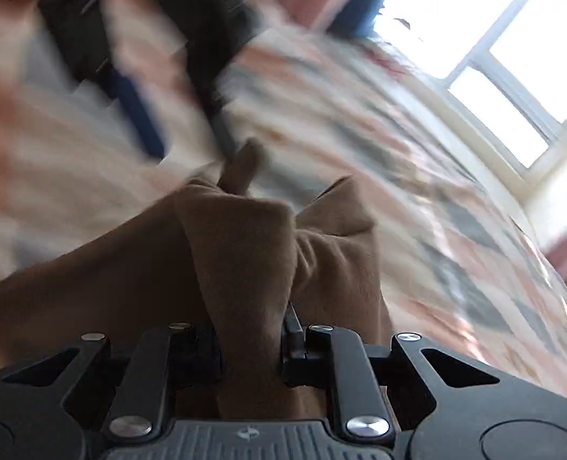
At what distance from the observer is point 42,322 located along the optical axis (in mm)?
150

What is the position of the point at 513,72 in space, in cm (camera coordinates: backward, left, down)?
(-204.1, -143.4, -94.6)

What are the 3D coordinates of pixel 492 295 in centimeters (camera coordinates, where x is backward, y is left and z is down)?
(-62.7, -36.6, 11.5)

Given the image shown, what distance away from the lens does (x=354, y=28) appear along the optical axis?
1.868 metres

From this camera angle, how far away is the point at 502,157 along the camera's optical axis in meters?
2.178

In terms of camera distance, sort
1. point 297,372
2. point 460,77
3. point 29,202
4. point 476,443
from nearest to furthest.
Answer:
point 476,443 < point 297,372 < point 29,202 < point 460,77

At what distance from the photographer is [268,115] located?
1.792ft

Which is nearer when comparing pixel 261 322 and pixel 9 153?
pixel 261 322

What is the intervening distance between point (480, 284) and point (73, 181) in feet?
2.056

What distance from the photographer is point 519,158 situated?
87.72 inches

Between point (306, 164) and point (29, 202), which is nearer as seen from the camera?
point (29, 202)

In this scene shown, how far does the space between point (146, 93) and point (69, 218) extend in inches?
7.89

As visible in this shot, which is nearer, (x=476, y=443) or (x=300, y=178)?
(x=476, y=443)

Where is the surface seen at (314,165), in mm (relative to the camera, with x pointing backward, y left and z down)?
(-521, -41, -84)

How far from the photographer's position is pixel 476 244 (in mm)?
755

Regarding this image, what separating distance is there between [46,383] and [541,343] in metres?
0.806

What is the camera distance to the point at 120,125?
34.0cm

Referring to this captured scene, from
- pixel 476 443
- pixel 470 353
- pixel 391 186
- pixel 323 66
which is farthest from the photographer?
pixel 323 66

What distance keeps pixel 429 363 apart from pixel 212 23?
0.130 m

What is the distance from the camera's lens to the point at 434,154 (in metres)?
0.957

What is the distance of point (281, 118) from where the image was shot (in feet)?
1.840

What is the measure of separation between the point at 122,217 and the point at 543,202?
93.36 inches

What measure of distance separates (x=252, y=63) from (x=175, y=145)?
0.327 meters
